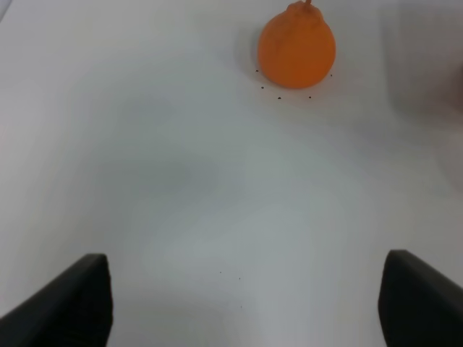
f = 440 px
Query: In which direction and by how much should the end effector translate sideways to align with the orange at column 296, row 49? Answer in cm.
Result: Around 5.9 centimetres right.
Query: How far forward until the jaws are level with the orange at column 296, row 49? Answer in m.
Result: 0.341 metres ahead.
